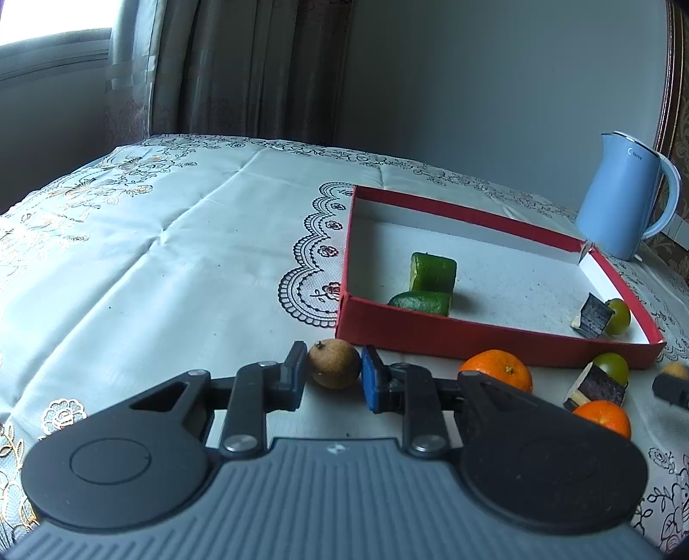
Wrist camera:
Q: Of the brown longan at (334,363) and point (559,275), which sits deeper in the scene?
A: Point (559,275).
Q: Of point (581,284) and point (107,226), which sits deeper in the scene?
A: Point (581,284).
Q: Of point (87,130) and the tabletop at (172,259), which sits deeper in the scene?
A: Point (87,130).
